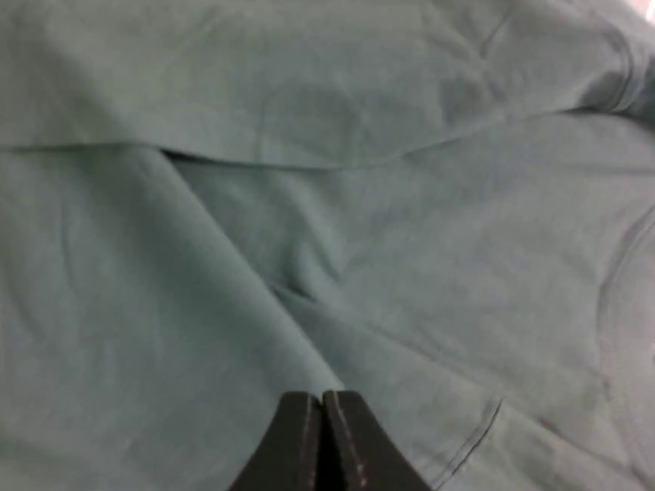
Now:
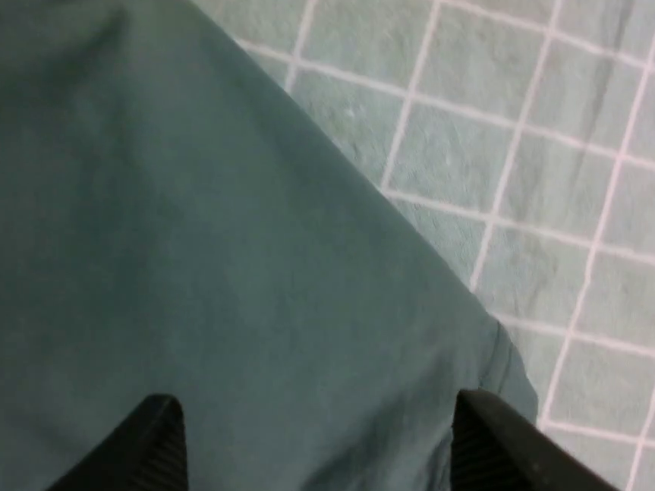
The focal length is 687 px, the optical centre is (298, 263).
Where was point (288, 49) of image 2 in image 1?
out of view
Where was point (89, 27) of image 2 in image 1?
out of view
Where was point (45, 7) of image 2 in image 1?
out of view
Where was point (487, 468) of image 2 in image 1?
on the gripper
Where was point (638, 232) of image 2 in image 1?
out of view
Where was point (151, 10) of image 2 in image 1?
out of view
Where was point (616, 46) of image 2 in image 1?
out of view
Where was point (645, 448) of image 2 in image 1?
out of view
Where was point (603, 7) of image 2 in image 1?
out of view
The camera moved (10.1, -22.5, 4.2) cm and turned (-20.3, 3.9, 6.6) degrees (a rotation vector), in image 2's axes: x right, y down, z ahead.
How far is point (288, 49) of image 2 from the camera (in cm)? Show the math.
In image 1: out of view, so can't triangulate
Depth by eye: about 25.4 cm
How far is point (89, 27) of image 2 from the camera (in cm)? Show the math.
In image 1: out of view, so can't triangulate
Depth by eye: about 23.7 cm
